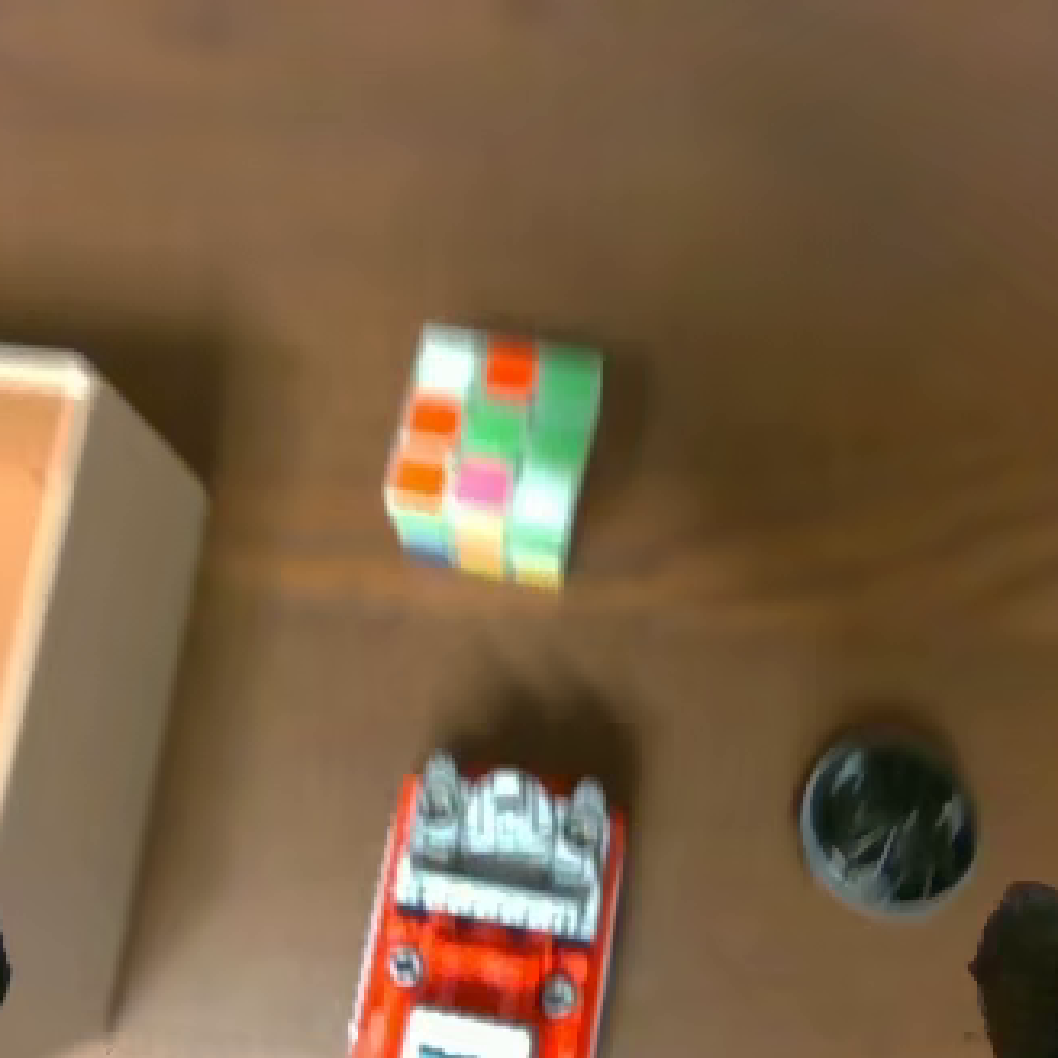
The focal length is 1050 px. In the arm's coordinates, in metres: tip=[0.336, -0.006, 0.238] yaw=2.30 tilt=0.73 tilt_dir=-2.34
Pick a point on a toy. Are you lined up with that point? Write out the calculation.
Toy: at (482, 982)
Going straight down, the gripper lands at: (524, 918)
Gap right in the picture: about -0.011 m
Gap up in the picture: about -0.016 m
Picture right, in the arm's axes = (cos(yaw), sin(yaw)) = (cos(2.30), sin(2.30)) = (-0.666, 0.746)
Picture up, in the arm's axes = (-sin(yaw), cos(yaw)) = (-0.746, -0.666)
Move = gap right * picture right + gap up * picture up = -0.011 * (-0.666, 0.746) + (-0.016) * (-0.746, -0.666) = (0.019, 0.002) m
Target = tip + move = (0.336, -0.006) + (0.019, 0.002) = (0.355, -0.004) m
Distance to move = sqrt(0.019^2 + 0.002^2) = 0.019 m
Lined up (within 0.02 m)? 0.019 < 0.02, so yes
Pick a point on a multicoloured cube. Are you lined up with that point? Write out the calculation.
Multicoloured cube: at (504, 398)
Going straight down, the gripper lands at: (524, 918)
Gap right in the picture: about -0.006 m
Gap up in the picture: about 0.148 m
Picture right, in the arm's axes = (cos(yaw), sin(yaw)) = (cos(2.30), sin(2.30)) = (-0.666, 0.746)
Picture up, in the arm's axes = (-sin(yaw), cos(yaw)) = (-0.746, -0.666)
Move = gap right * picture right + gap up * picture up = -0.006 * (-0.666, 0.746) + 0.148 * (-0.746, -0.666) = (-0.106, -0.103) m
Target = tip + move = (0.336, -0.006) + (-0.106, -0.103) = (0.230, -0.109) m
Distance to move = sqrt((-0.106)^2 + (-0.103)^2) = 0.148 m
Lined up (within 0.02 m)? 0.148 >= 0.02, so no
